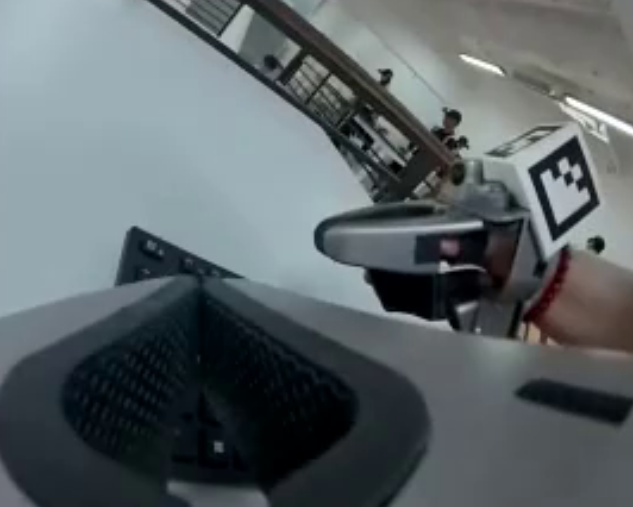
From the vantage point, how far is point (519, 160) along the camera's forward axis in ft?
0.76

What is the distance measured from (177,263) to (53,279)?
0.238 ft

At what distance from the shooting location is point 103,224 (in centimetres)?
20.3

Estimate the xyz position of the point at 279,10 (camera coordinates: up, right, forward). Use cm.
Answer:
(69.6, -7.3, 89.5)

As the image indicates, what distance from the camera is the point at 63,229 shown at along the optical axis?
17.4 centimetres

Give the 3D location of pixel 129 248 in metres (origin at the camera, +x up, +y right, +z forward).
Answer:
(-0.003, -0.100, 0.186)

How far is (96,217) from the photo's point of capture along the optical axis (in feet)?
0.66

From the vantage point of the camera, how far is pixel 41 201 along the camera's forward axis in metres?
0.17

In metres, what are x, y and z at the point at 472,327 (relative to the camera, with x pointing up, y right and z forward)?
(-0.053, 0.106, 0.265)

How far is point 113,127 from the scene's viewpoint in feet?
0.90

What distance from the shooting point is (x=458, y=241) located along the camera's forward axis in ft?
0.78

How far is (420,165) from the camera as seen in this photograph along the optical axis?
56.20 inches

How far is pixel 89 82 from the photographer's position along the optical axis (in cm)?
28.4

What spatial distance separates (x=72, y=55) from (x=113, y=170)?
7.36 inches
